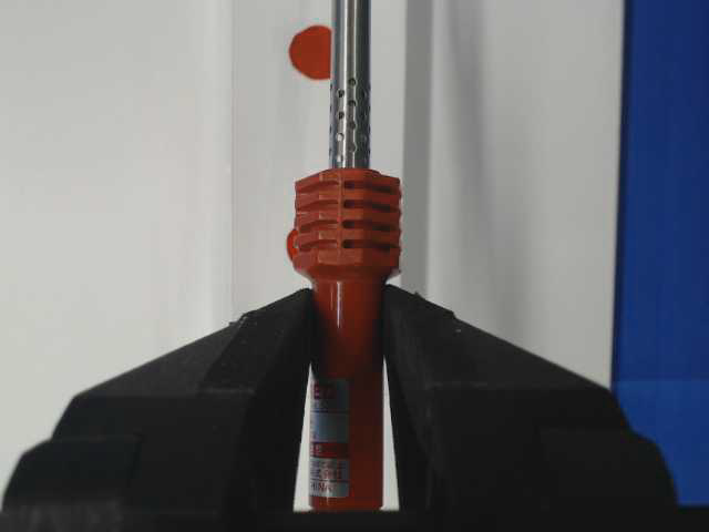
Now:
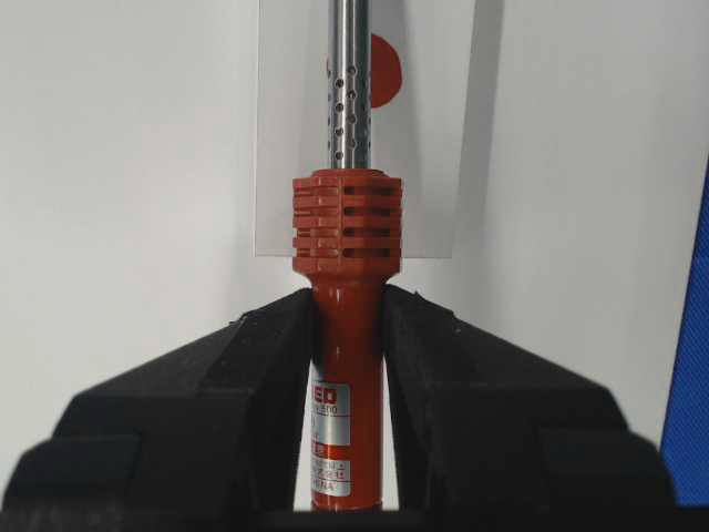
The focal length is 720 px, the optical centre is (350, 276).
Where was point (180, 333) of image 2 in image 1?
hidden
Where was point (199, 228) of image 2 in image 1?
hidden
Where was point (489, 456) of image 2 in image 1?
on the gripper
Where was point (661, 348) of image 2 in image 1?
hidden
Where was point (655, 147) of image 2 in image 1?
[574, 297]
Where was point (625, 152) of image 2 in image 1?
[550, 301]
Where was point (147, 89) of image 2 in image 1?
[156, 263]
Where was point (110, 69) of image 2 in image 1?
[126, 248]
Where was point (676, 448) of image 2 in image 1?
out of view
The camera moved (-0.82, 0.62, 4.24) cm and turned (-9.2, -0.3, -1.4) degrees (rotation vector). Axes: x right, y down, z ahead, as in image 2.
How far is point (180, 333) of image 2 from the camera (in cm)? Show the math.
Same point in image 1: hidden, so can't triangulate
Depth ≈ 21.2 cm
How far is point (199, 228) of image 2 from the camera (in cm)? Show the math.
Same point in image 1: hidden, so can't triangulate
Depth ≈ 20.5 cm
